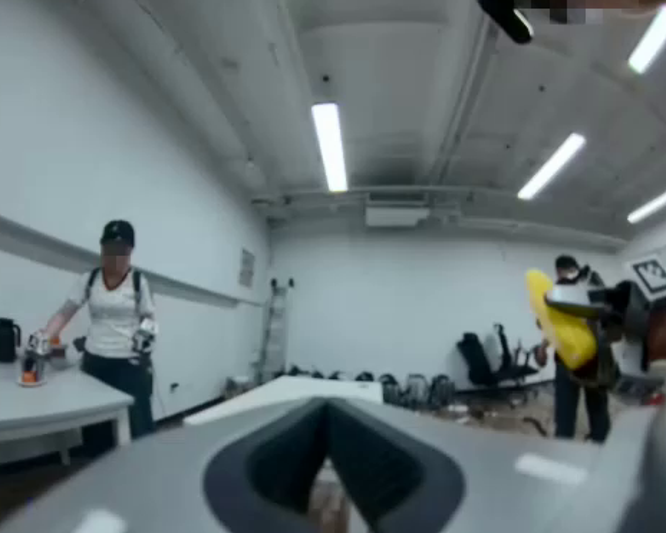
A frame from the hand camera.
point (462, 240) camera depth = 362 cm
camera range to point (161, 230) = 162 cm
point (134, 191) camera range = 132 cm
farthest of point (204, 175) and point (263, 255) = point (263, 255)
camera range to point (385, 249) = 371 cm
camera depth of point (369, 260) = 368 cm
